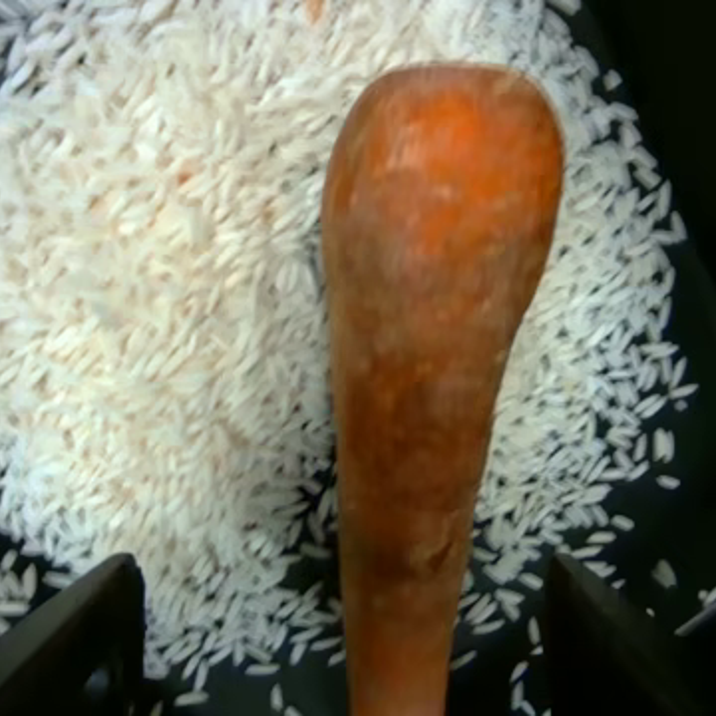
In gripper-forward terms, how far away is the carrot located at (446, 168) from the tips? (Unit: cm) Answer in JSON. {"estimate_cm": 2.0}
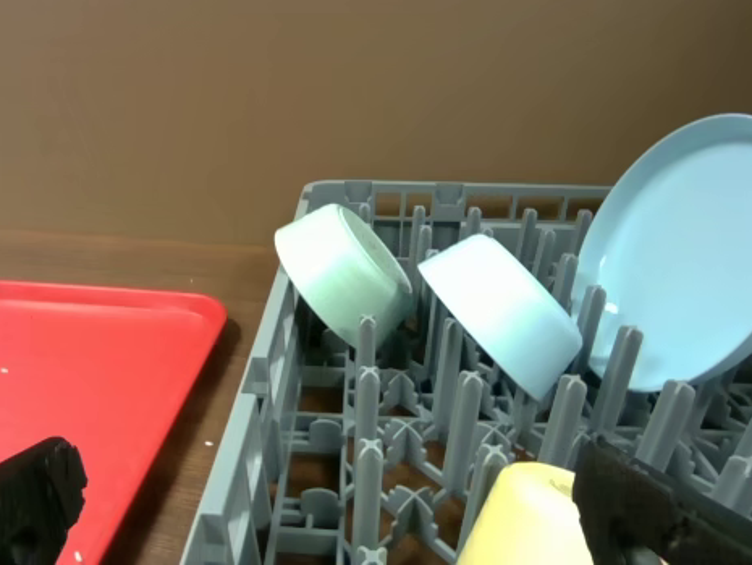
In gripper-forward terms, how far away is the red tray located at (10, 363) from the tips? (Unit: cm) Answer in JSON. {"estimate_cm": 28.2}
